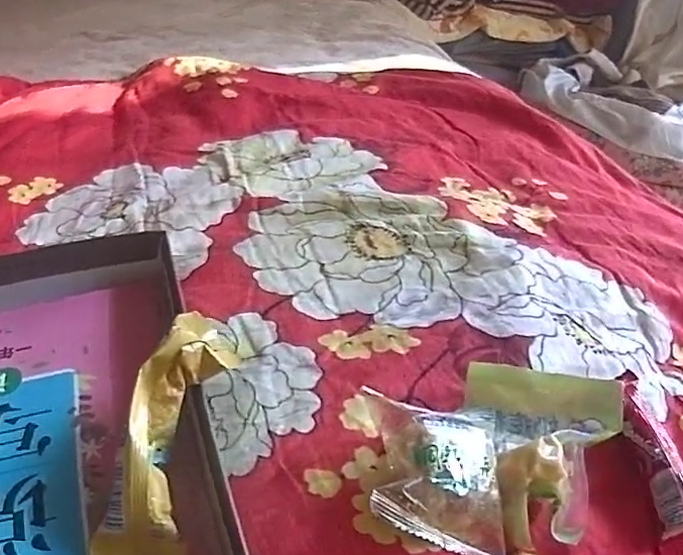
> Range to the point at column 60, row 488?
23.7 cm
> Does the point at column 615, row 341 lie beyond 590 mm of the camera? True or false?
false
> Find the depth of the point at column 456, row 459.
23.2 cm
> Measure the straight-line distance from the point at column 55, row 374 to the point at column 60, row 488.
7.1 cm
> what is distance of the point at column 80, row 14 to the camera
113.6 cm
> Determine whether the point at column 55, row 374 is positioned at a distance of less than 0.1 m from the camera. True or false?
false
